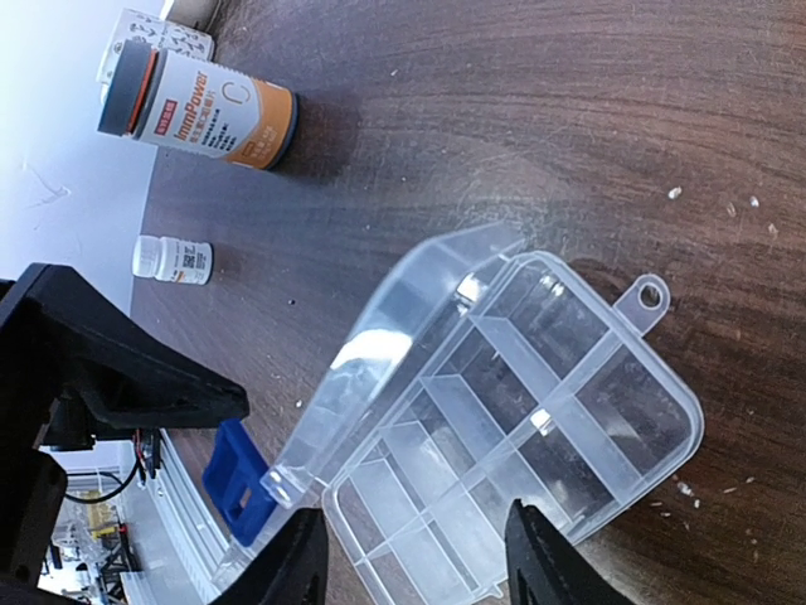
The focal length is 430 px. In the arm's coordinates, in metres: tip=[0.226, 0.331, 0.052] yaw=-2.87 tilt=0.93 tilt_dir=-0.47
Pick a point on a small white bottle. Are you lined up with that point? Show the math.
Small white bottle: at (166, 259)
Going straight down, the gripper lands at: (503, 492)
Gap right in the image ≈ -0.239 m
Gap up in the image ≈ 0.114 m
Image right, in the arm's axes = (cos(yaw), sin(yaw)) = (cos(-2.87), sin(-2.87)) = (-0.963, -0.268)
Image up, in the arm's axes = (-sin(yaw), cos(yaw)) = (0.268, -0.963)
Move = gap right × image right + gap up × image up = -0.239 × (-0.963, -0.268) + 0.114 × (0.268, -0.963) = (0.261, -0.046) m
Goal = tip + move = (0.226, 0.331) + (0.261, -0.046) = (0.487, 0.285) m
Length of the move = √(0.261² + (-0.046)²) = 0.265 m
Lined up (within 0.02 m)? 0.265 ≥ 0.02, so no
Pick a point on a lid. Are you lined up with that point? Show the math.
Lid: at (130, 76)
Going straight down, the gripper lands at: (503, 492)
Gap right in the image ≈ -0.117 m
Gap up in the image ≈ 0.171 m
Image right, in the arm's axes = (cos(yaw), sin(yaw)) = (cos(-2.87), sin(-2.87)) = (-0.963, -0.268)
Image up, in the arm's axes = (-sin(yaw), cos(yaw)) = (0.268, -0.963)
Move = gap right × image right + gap up × image up = -0.117 × (-0.963, -0.268) + 0.171 × (0.268, -0.963) = (0.158, -0.133) m
Goal = tip + move = (0.226, 0.331) + (0.158, -0.133) = (0.384, 0.198) m
Length of the move = √(0.158² + (-0.133)²) = 0.207 m
Lined up (within 0.02 m)? 0.207 ≥ 0.02, so no
